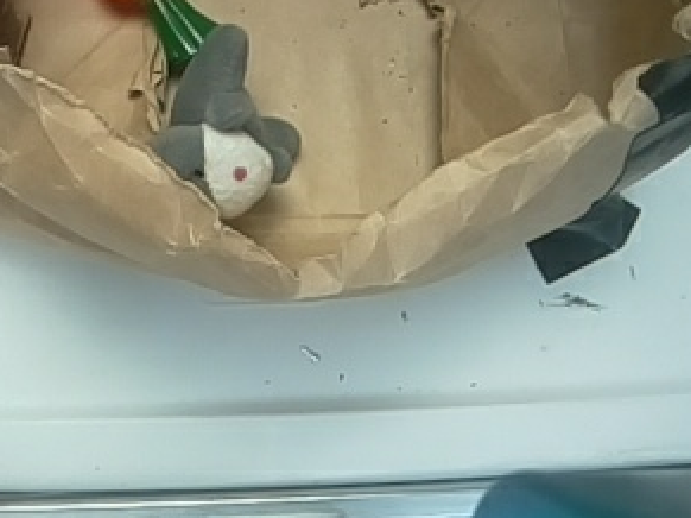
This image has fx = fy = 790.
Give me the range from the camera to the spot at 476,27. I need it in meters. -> Around 0.312 m.
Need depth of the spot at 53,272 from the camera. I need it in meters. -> Around 0.274 m.
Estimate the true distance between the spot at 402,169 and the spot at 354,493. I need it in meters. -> Around 0.121 m.
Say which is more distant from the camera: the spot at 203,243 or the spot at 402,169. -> The spot at 402,169.
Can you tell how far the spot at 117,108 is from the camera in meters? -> Around 0.281 m.
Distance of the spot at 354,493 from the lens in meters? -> Around 0.295 m.
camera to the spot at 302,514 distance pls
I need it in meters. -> Around 0.289 m.
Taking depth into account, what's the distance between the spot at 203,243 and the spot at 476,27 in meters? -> Around 0.182 m.
